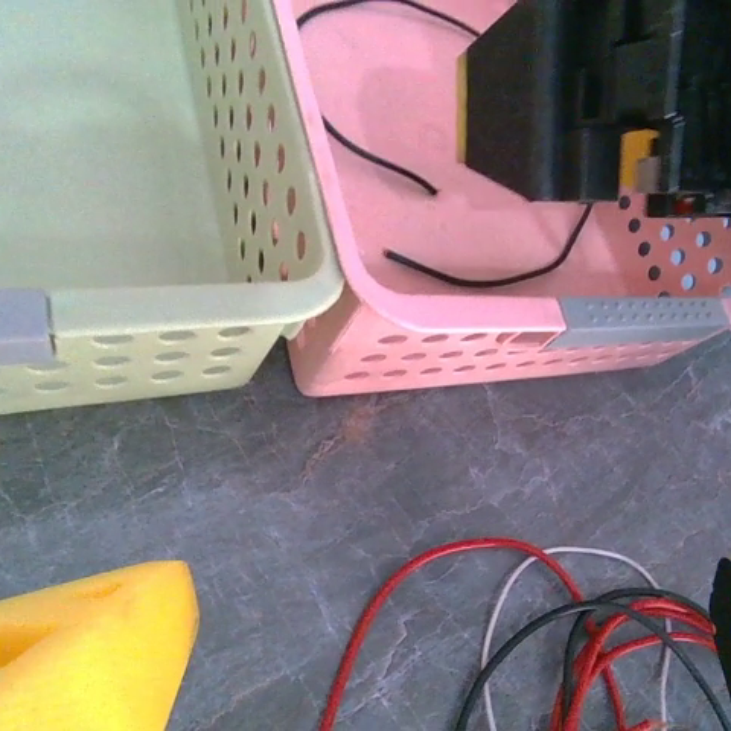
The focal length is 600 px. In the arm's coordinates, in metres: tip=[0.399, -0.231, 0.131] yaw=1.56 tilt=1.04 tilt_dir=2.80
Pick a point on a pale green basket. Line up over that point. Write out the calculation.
Pale green basket: pixel (146, 236)
Where the gripper would land: (272, 641)
Offset right in the picture ≈ -0.064 m
Offset up in the picture ≈ 0.131 m
Picture right, in the arm's axes = (cos(yaw), sin(yaw)) = (cos(1.56), sin(1.56)) = (0.011, 1.000)
Picture up, in the arm's axes = (-sin(yaw), cos(yaw)) = (-1.000, 0.011)
Move = offset right × picture right + offset up × picture up = -0.064 × (0.011, 1.000) + 0.131 × (-1.000, 0.011) = (-0.132, -0.063) m
Goal = tip + move = (0.399, -0.231) + (-0.132, -0.063) = (0.267, -0.294) m
Distance to move = √((-0.132)² + (-0.063)²) = 0.146 m
Already lined up (within 0.02 m)? 0.146 ≥ 0.02, so no
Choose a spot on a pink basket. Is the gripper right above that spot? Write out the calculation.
Pink basket: pixel (637, 319)
Where the gripper would land: (272, 641)
Offset right in the picture ≈ 0.081 m
Offset up in the picture ≈ 0.090 m
Picture right, in the arm's axes = (cos(yaw), sin(yaw)) = (cos(1.56), sin(1.56)) = (0.011, 1.000)
Picture up, in the arm's axes = (-sin(yaw), cos(yaw)) = (-1.000, 0.011)
Move = offset right × picture right + offset up × picture up = 0.081 × (0.011, 1.000) + 0.090 × (-1.000, 0.011) = (-0.089, 0.082) m
Goal = tip + move = (0.399, -0.231) + (-0.089, 0.082) = (0.310, -0.149) m
Distance to move = √((-0.089)² + 0.082²) = 0.121 m
Lined up (within 0.02 m)? 0.121 ≥ 0.02, so no
